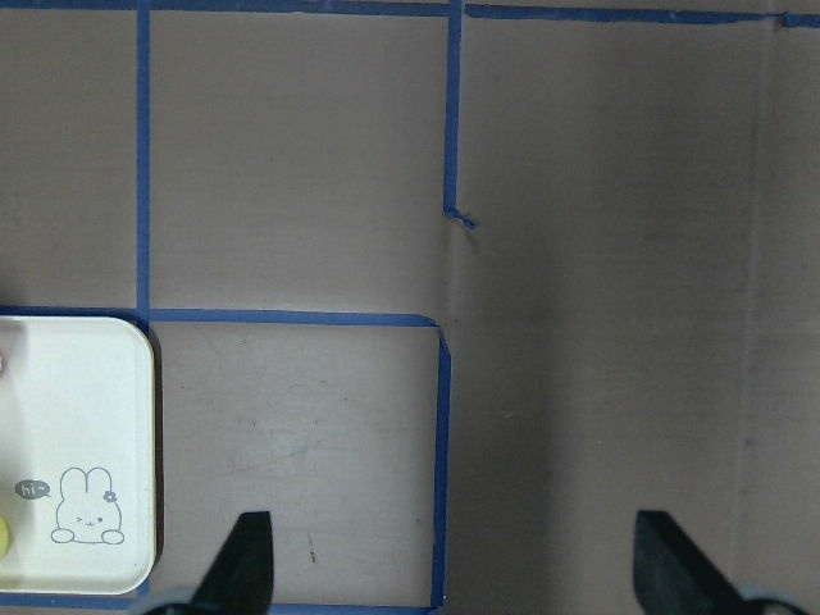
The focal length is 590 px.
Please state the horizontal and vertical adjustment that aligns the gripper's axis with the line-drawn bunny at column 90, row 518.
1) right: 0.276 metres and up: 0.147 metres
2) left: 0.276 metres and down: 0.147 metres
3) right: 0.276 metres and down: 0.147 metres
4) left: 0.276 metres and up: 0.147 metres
2
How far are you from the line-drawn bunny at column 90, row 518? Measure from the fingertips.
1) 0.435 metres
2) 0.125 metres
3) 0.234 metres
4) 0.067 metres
1
